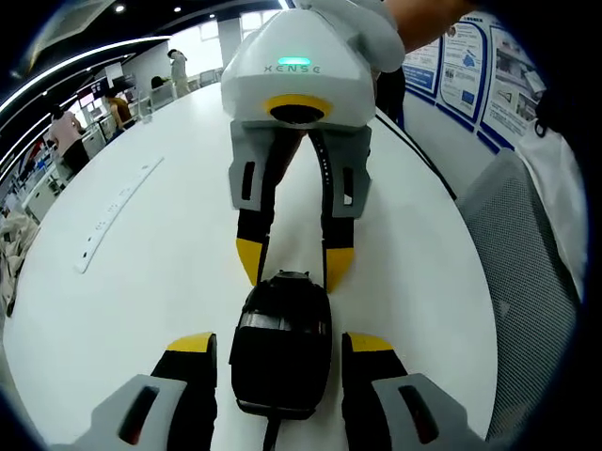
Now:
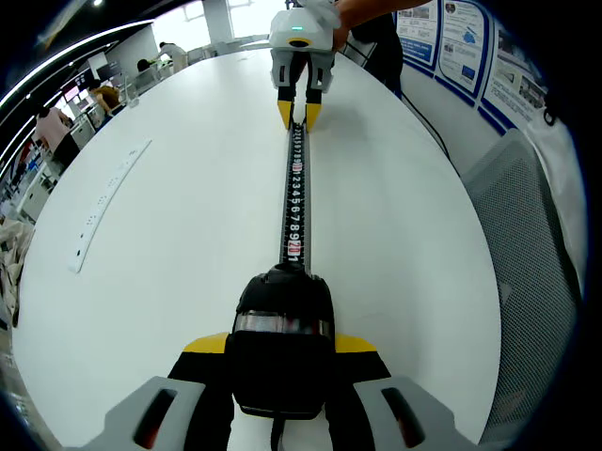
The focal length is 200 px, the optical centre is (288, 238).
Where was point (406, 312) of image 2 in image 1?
[401, 322]
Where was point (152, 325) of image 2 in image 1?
[155, 326]
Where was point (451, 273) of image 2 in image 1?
[445, 287]
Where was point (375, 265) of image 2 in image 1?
[371, 279]
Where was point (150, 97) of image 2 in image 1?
[163, 114]
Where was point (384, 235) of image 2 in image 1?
[379, 252]
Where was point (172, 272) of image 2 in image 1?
[179, 278]
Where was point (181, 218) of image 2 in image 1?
[191, 230]
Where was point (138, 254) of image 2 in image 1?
[147, 259]
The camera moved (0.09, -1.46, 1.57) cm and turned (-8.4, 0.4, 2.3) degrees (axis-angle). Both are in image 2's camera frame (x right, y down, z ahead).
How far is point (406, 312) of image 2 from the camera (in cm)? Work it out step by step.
Match in image 1: (401, 322)
Lens distortion: too large to triangulate
Estimated depth ≈ 14.4 cm
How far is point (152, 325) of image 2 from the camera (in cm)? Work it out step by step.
Match in image 1: (155, 326)
Lens distortion: too large to triangulate
Estimated depth ≈ 14.3 cm
